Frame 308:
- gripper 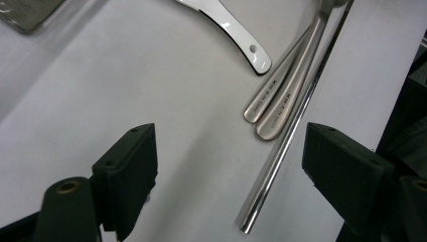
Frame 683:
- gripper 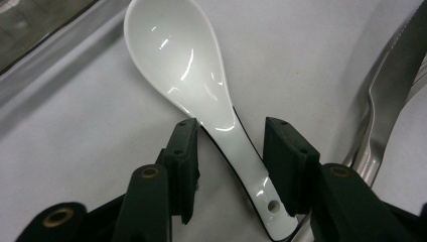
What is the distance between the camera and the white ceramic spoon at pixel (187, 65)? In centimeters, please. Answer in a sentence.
The camera is 10.0 cm from the white ceramic spoon at pixel (187, 65).
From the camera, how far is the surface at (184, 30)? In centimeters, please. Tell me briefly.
Maybe 9.9 cm.
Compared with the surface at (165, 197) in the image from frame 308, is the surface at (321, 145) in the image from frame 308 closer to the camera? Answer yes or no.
yes
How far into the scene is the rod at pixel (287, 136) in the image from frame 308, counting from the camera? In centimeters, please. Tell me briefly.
Approximately 16.5 cm.
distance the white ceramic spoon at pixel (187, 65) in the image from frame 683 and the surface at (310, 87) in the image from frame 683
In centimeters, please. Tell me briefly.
Estimated: 7.8 cm.
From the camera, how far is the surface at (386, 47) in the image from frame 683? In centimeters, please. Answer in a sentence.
It's 14.5 cm away.
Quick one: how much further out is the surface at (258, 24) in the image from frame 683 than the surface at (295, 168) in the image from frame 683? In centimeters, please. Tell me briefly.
About 6.5 cm.
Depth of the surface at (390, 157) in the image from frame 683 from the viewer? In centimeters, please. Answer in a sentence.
I'd estimate 13.0 cm.
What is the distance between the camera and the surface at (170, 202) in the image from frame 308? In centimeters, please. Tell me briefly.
Around 14.8 cm.
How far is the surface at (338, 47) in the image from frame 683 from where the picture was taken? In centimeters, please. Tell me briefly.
Approximately 14.0 cm.
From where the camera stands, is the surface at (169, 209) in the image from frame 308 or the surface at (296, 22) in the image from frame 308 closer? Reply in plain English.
The surface at (169, 209) in the image from frame 308, it seems.
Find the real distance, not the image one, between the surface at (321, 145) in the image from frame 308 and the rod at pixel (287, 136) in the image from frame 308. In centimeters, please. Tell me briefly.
Estimated: 7.7 cm.
